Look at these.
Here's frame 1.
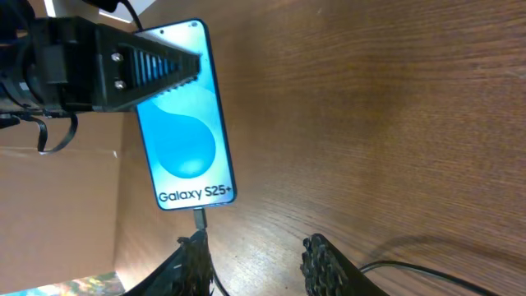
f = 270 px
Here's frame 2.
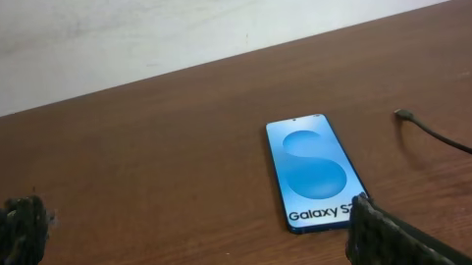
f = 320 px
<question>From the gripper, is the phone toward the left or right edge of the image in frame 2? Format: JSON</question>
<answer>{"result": "right"}</answer>
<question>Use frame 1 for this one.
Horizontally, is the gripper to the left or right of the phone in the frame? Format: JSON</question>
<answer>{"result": "right"}</answer>
